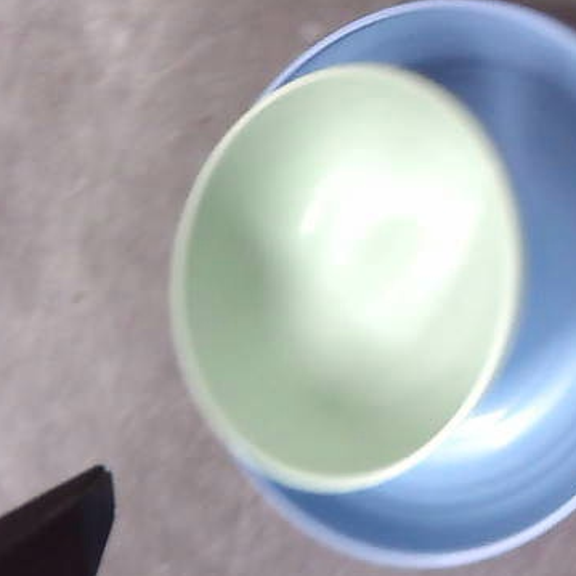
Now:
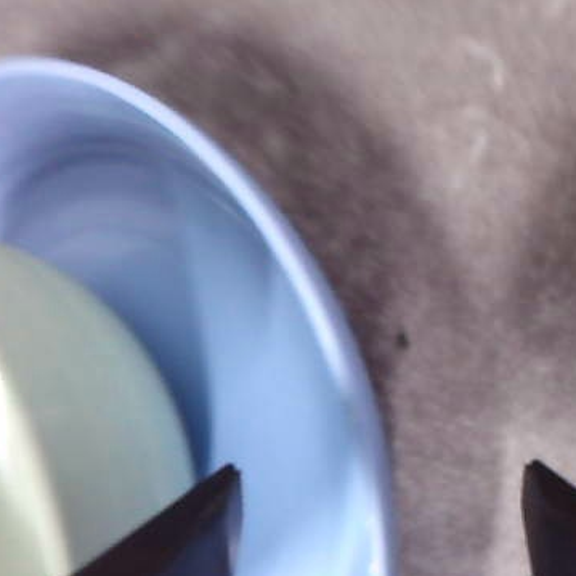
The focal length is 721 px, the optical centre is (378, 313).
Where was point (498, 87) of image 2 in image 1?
out of view
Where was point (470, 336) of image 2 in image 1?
out of view
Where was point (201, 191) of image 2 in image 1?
[522, 99]
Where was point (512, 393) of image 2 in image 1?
out of view
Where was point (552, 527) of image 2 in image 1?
on the gripper
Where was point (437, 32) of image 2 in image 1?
out of view
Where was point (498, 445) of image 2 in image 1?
out of view
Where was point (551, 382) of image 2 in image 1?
out of view
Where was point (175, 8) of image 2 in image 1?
out of view
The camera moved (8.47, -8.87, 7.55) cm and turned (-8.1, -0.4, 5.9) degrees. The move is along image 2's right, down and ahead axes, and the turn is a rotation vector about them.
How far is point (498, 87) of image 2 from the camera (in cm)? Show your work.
Same point in image 1: out of view, so can't triangulate
Estimated depth ≈ 13.3 cm
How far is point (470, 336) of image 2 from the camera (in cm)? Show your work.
Same point in image 1: out of view, so can't triangulate
Estimated depth ≈ 14.2 cm
